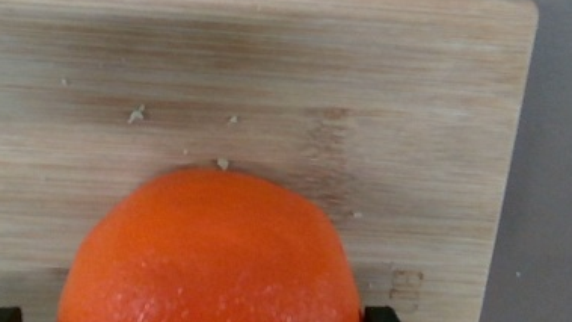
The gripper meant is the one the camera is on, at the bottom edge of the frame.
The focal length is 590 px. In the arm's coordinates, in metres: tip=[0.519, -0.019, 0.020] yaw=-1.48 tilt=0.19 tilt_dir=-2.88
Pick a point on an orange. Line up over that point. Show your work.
Orange: pixel (209, 313)
Where the gripper would land: (195, 290)
Gap right in the image ≈ 0.005 m
Gap up in the image ≈ 0.029 m (as if seen from straight overhead; perspective puts the point's pixel below the landing spot)
Image right, in the arm's axes = (cos(yaw), sin(yaw)) = (cos(-1.48), sin(-1.48)) = (0.091, -0.996)
Image up, in the arm's axes = (-sin(yaw), cos(yaw)) = (0.996, 0.091)
Move = gap right · image right + gap up · image up = 0.005 · (0.091, -0.996) + 0.029 · (0.996, 0.091) = (0.029, -0.002) m
Goal = tip + move = (0.519, -0.019) + (0.029, -0.002) = (0.548, -0.021) m
Distance to move = √(0.029² + (-0.002)²) = 0.029 m
Lined up before the move (within 0.02 m)? 0.029 ≥ 0.02, so no
